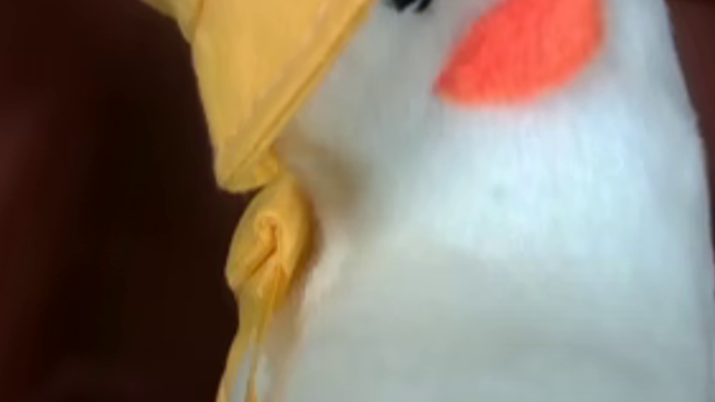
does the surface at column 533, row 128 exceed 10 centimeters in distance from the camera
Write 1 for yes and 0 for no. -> 0
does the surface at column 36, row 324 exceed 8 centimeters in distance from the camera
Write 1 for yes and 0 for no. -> 1
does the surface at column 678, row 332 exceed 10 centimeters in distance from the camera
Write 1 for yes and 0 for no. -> 0
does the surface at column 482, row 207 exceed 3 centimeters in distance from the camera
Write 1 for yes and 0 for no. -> 1
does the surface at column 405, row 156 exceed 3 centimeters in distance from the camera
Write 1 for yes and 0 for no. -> 1
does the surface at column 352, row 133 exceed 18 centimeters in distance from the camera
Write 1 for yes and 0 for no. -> 0
